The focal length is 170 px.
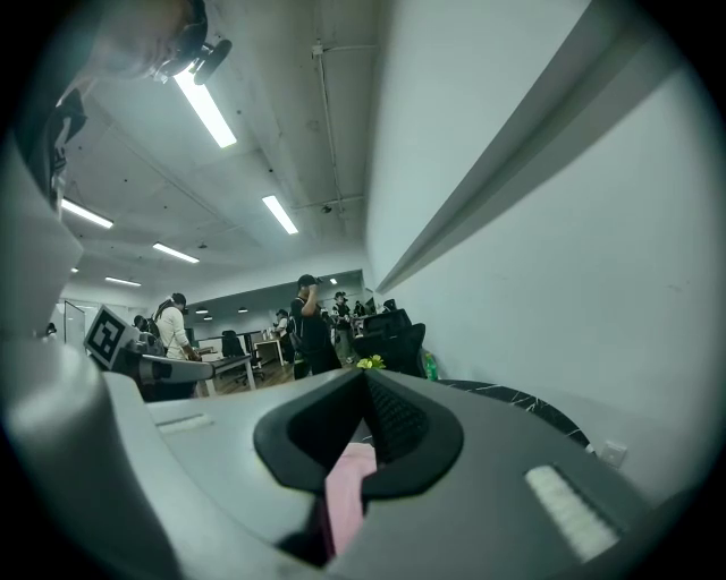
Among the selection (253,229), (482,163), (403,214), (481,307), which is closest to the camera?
(482,163)

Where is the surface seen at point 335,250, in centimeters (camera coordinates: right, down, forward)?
(-83.6, -88.1, 432.1)

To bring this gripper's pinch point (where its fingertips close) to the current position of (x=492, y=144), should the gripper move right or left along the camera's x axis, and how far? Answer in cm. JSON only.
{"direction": "right", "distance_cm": 42.6}

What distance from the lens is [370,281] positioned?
14.031 feet

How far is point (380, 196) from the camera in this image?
1.91 meters

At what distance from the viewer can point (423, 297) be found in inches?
65.42

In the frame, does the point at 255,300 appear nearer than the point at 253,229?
No

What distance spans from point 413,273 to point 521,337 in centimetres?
128.4

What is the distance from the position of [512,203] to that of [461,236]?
396 millimetres

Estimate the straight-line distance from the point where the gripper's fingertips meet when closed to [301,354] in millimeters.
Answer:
1940

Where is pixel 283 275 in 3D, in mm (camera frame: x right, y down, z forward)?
(-2189, -237, 4162)

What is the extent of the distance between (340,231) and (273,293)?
8.594 ft

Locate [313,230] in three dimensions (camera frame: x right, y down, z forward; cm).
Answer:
(-131.2, -132.8, 395.6)

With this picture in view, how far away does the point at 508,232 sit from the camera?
57.8 centimetres

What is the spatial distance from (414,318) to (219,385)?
13.099ft

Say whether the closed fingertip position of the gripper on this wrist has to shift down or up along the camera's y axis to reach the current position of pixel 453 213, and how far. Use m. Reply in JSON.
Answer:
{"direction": "up", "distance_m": 0.462}

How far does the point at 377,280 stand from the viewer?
3.38 metres

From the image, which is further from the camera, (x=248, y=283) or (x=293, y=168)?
(x=248, y=283)

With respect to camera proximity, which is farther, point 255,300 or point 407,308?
point 255,300

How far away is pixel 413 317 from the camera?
210.0 cm

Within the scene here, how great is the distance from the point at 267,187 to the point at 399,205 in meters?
2.49

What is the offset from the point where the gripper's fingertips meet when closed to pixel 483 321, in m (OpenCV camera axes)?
(0.657, 0.150, 0.736)

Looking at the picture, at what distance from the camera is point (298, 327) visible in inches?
68.90

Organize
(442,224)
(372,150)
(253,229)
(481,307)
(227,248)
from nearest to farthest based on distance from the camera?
(481,307) → (442,224) → (372,150) → (253,229) → (227,248)

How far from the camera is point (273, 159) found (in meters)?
1.94

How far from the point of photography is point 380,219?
2.13 m

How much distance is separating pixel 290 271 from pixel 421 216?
3.92 meters
